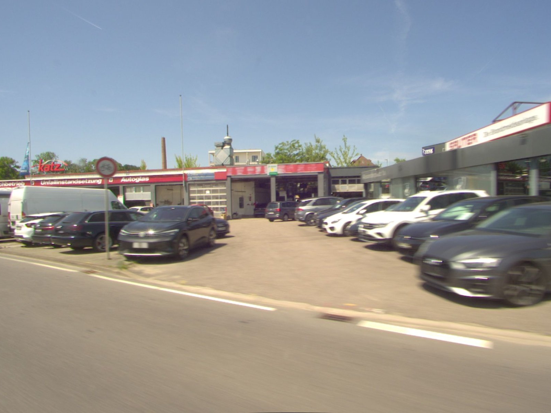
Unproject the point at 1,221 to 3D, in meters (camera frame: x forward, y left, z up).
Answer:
(18.23, 14.27, -0.75)

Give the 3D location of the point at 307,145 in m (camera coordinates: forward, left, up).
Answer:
(52.36, -4.96, 9.07)

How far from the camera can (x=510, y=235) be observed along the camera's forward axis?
538 centimetres

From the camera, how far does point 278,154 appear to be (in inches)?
2118

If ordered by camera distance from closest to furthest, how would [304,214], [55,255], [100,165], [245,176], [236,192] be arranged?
[100,165], [55,255], [304,214], [245,176], [236,192]

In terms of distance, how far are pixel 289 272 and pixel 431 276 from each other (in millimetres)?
3257

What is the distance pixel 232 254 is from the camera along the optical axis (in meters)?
11.1

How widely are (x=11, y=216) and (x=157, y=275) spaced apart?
1442 centimetres

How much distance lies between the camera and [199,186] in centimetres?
4094

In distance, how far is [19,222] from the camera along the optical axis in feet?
51.5

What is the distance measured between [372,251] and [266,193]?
33.9m

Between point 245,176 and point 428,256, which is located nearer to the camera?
point 428,256

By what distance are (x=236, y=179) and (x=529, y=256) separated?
36.0 meters

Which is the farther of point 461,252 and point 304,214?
point 304,214

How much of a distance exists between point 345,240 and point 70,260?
9553 millimetres

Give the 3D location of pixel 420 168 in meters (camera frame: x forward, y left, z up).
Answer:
(16.03, -7.00, 1.78)

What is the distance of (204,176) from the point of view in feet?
113

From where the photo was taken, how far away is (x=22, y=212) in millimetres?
17194

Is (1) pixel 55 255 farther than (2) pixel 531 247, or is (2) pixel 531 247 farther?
(1) pixel 55 255

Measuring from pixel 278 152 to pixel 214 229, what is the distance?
4119 centimetres

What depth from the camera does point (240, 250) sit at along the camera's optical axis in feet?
39.2

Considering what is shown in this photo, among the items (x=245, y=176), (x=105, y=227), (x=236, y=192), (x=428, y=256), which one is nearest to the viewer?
(x=428, y=256)

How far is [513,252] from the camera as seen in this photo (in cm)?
479
